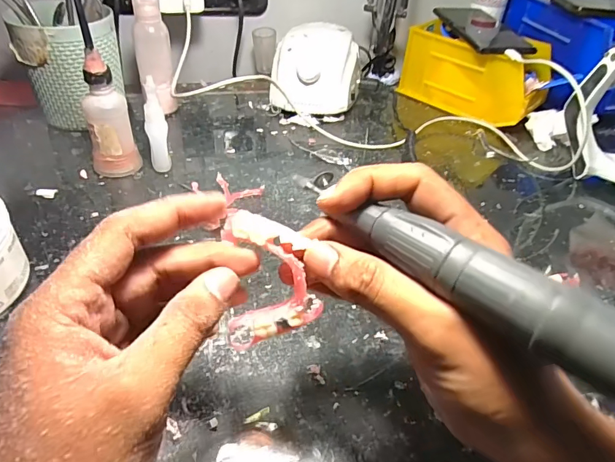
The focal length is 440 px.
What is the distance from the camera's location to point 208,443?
23.6cm

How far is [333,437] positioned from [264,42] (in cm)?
48.6

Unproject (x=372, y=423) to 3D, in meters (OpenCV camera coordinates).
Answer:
(0.037, 0.111, 0.252)

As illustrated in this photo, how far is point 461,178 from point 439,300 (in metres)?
0.317

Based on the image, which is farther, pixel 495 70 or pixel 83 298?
pixel 495 70

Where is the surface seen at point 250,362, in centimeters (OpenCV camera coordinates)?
(-3.6, 8.3, 27.4)

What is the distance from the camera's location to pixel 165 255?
20.0 cm

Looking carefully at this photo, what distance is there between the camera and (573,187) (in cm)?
47.1

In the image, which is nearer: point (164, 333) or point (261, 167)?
point (164, 333)

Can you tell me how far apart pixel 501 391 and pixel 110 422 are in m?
0.143

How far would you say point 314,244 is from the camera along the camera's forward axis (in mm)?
200

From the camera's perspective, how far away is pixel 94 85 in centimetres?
36.9

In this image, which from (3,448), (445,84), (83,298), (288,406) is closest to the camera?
(3,448)

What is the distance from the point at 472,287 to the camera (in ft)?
0.536

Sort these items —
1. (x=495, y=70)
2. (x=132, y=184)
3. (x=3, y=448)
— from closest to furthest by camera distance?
(x=3, y=448) < (x=132, y=184) < (x=495, y=70)

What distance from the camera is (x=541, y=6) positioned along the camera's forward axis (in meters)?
0.599

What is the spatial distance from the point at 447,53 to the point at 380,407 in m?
0.449

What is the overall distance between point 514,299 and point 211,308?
0.118 metres

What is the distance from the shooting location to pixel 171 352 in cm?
16.2

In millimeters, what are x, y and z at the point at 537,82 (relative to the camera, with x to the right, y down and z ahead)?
(282, -183, 535)

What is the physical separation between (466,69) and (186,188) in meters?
0.367

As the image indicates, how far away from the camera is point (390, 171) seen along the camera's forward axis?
196mm

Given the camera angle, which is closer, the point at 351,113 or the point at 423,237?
the point at 423,237
